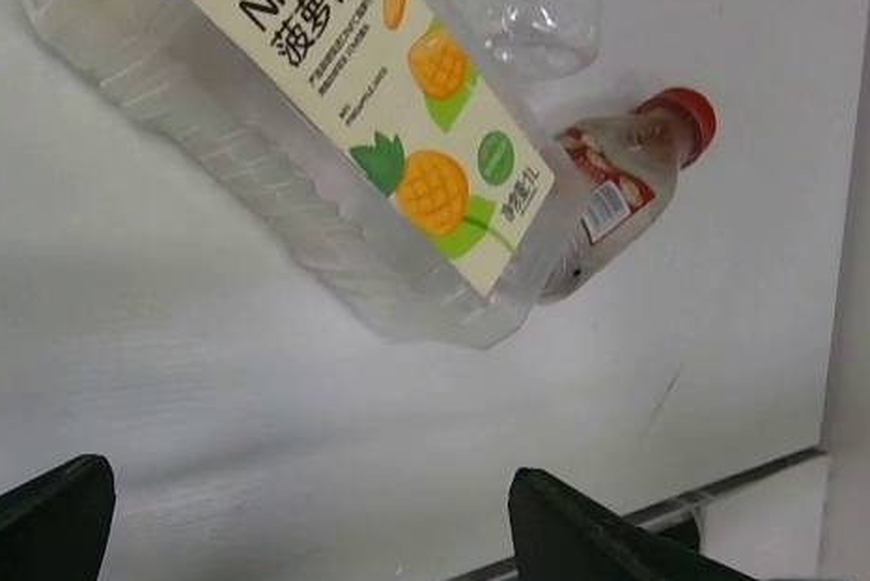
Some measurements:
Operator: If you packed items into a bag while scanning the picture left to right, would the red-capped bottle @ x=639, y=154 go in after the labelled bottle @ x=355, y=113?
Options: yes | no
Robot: yes
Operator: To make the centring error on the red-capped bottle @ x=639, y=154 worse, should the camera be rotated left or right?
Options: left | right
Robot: left
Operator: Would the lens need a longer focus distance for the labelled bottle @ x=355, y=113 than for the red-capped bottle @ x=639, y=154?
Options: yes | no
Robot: no
